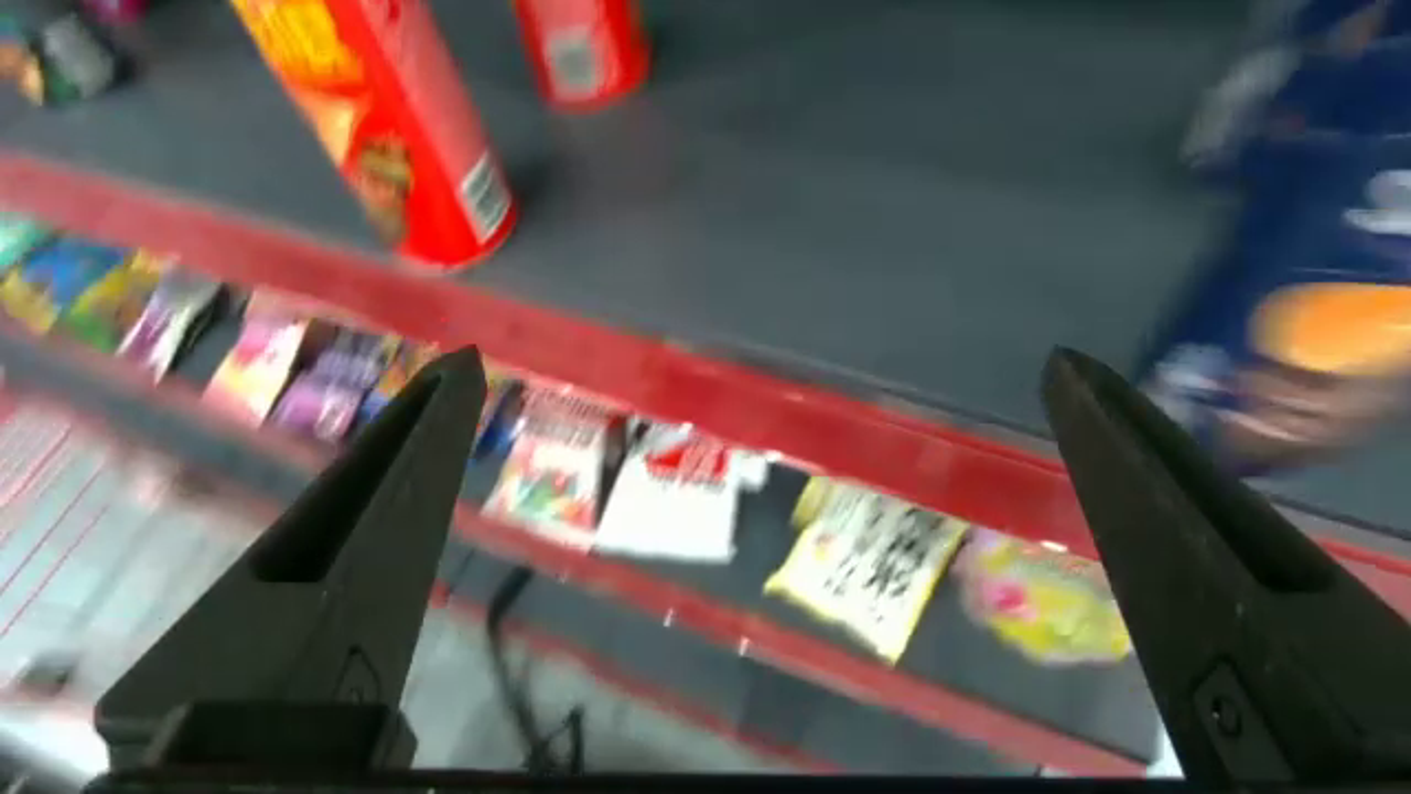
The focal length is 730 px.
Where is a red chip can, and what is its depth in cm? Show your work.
Position in the image: (585, 40)
Endpoints: (530, 55), (649, 55)
Apparent size = 649 - 530 = 119 px
Actual size ≈ 6.8 cm
Distance from the camera = focal length × actual size / apparent size = 730 × 6.8 / 119 = 41.7 cm
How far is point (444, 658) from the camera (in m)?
1.177
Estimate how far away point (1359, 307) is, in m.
0.178
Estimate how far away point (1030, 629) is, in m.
0.593
